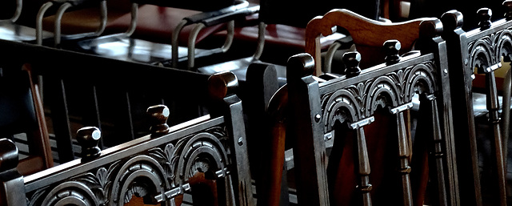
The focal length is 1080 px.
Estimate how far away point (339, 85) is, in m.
3.09
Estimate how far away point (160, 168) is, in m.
2.81
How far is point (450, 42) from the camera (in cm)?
348.4
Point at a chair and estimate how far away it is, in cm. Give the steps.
Location: (361, 35)
Endpoints: (306, 35), (418, 35)
Size in the image = 418 - 306 = 112 px
True size ≈ 40.0 cm
Depth = focal length · true size / size in the image = 1080 · 40.0 / 112 = 385.7 cm
